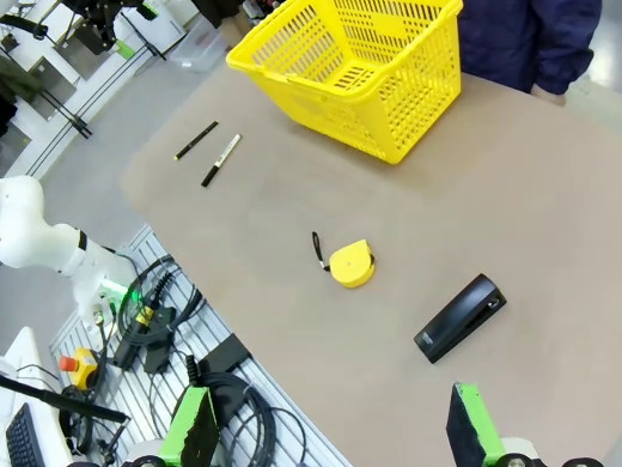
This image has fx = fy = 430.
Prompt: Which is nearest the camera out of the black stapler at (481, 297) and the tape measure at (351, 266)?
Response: black stapler

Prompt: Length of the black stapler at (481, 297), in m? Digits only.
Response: 0.112

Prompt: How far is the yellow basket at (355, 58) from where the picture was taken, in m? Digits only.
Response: 0.825

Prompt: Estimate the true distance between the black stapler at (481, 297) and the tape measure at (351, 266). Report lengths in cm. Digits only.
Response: 19.1

